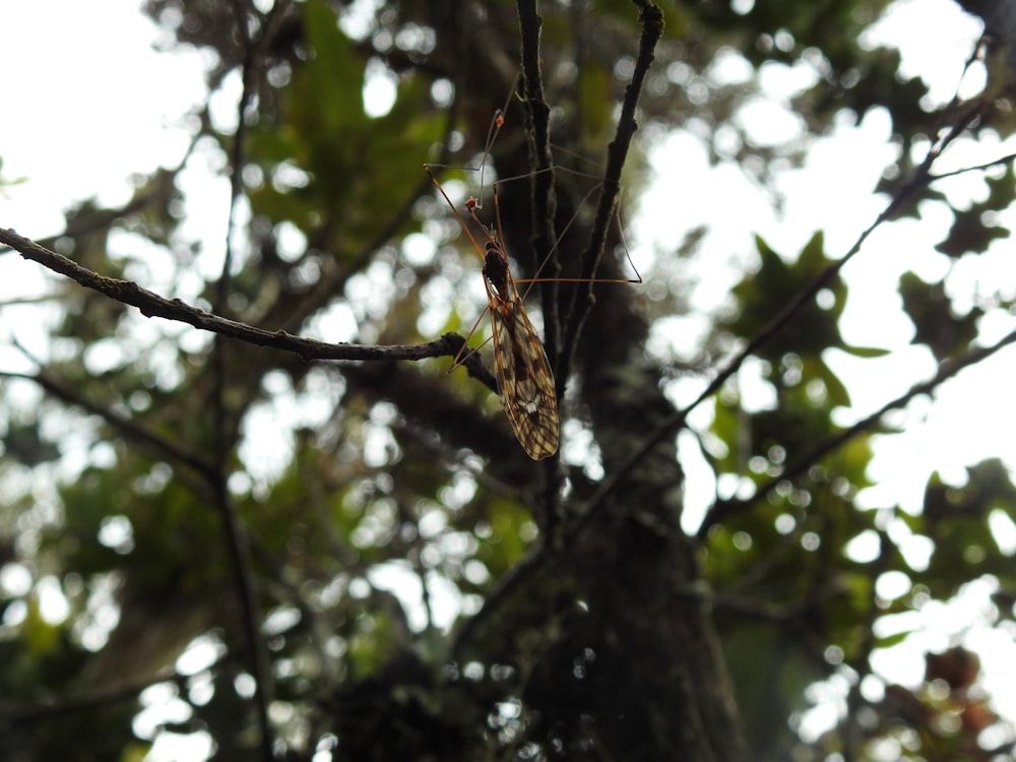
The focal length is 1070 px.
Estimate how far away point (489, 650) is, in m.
0.133
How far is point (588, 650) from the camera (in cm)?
12.4
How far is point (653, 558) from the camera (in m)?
0.126
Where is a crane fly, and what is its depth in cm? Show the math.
Location: (515, 327)
Opposite edges: (497, 111), (543, 458)
Size in pixels = √((543 − 497)² + (458 − 111)²) = 350 px
True size ≈ 3.3 cm
Distance = focal length × true size ÷ size in pixels = 1070 × 3.3 ÷ 350 = 10.1 cm
